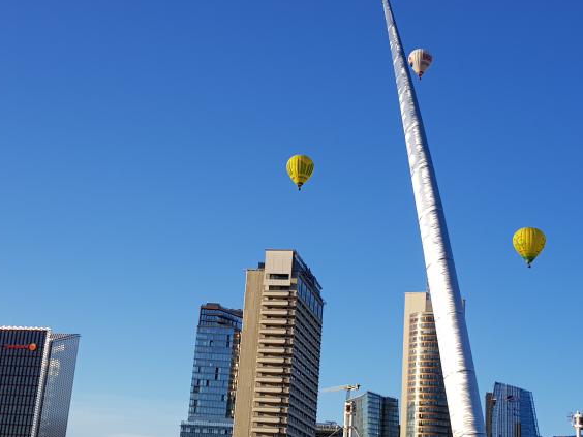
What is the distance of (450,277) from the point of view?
14459mm

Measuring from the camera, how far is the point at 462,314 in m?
14.0

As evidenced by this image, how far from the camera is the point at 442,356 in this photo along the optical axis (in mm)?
14317

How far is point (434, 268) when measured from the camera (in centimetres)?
1473

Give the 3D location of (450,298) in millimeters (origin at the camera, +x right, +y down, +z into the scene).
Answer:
(2639, 1329, 14264)

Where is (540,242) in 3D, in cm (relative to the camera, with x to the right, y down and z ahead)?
(852, 83, 2950)

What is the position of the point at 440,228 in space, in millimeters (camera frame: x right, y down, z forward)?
(2628, 189, 15147)

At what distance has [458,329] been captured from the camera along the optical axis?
14169 millimetres

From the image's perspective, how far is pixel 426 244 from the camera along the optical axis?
15.2 metres

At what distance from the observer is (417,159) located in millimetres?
16233

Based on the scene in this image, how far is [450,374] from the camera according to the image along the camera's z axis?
1399 centimetres

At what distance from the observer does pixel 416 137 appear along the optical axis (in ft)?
54.2
